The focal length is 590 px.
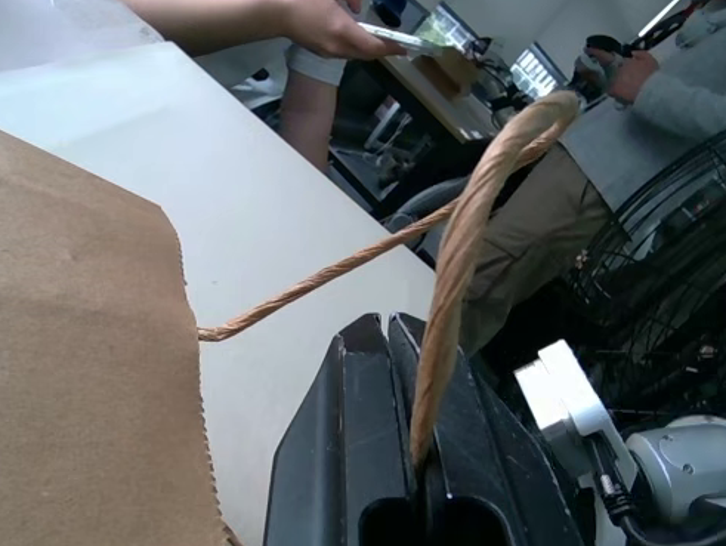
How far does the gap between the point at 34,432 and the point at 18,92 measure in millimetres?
300

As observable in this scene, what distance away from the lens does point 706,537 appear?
0.257 m

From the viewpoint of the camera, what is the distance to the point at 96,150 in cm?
34.9

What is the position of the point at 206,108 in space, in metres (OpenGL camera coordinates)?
(-0.137, 0.144, -0.510)

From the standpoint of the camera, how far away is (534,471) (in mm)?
64

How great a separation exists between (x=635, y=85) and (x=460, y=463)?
1.162 m

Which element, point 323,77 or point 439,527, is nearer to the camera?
point 439,527

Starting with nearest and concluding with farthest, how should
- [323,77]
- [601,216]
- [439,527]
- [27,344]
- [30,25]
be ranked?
[439,527], [27,344], [30,25], [323,77], [601,216]

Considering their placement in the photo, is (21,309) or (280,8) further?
(280,8)

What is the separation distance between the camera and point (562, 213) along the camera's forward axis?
114.0 cm

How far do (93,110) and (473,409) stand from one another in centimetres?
38.2

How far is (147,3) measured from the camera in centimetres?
61.2

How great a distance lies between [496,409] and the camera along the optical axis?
71mm

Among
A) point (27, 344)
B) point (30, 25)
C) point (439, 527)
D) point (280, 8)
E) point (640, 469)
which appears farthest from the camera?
point (280, 8)

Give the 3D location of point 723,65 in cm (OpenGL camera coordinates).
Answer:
(61.8, 35.5, -103.1)

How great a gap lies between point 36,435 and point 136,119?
1.149 ft

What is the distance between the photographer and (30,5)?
0.412 meters

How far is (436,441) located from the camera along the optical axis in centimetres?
6.5

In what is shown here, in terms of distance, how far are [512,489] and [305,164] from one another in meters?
0.558

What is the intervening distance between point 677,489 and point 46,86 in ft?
1.369

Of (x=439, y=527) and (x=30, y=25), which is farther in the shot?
(x=30, y=25)

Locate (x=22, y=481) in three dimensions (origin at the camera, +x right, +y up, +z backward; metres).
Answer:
(-0.059, -0.036, -0.096)

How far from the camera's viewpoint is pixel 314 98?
33.38 inches
